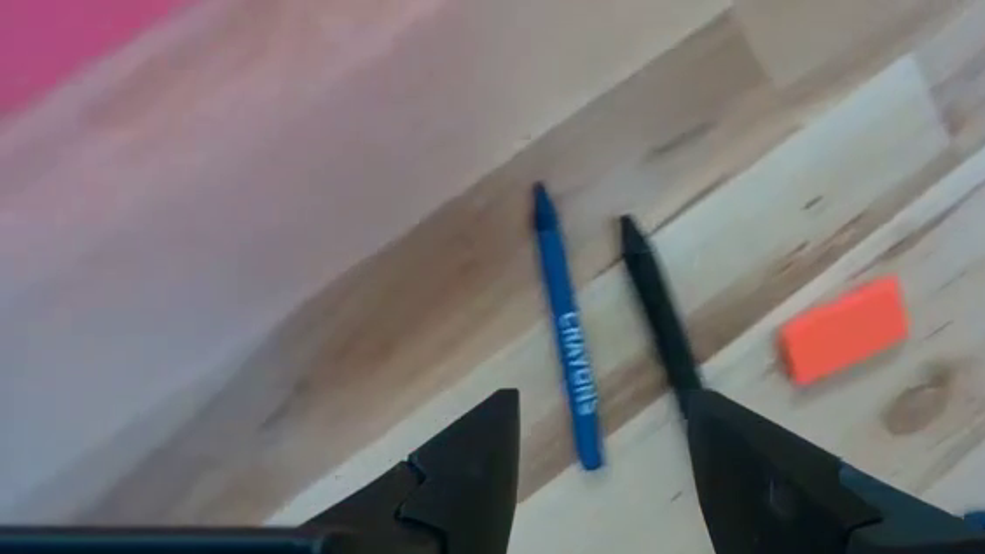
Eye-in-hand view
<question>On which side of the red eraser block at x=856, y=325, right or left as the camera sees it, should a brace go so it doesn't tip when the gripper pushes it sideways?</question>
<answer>Right</answer>
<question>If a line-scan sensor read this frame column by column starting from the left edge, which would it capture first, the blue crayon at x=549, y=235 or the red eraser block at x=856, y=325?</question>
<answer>The blue crayon</answer>
